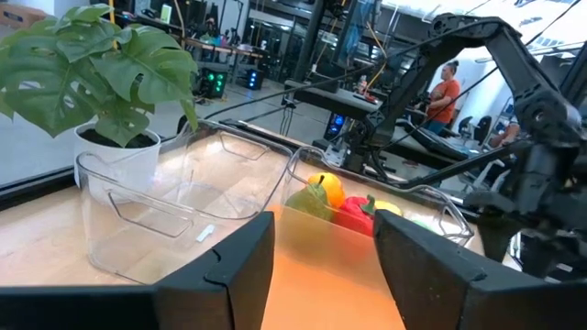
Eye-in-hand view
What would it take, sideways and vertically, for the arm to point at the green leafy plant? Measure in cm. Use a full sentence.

Depth aside, aligning with the green leafy plant needs a move of 20.7 cm to the left and 4.9 cm up.

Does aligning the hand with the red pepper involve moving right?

Yes.

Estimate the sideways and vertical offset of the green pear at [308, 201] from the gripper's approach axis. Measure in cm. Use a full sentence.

To line the gripper up with the green pear at [308, 201] in its own frame, it should move 0.5 cm to the right and 11.4 cm down.

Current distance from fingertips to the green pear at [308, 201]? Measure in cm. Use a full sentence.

The green pear at [308, 201] is located 27.2 cm from the end effector's fingertips.

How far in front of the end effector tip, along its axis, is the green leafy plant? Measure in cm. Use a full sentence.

Moving straight along its axis, the tool tip reaches the level of the green leafy plant after 19.3 cm.

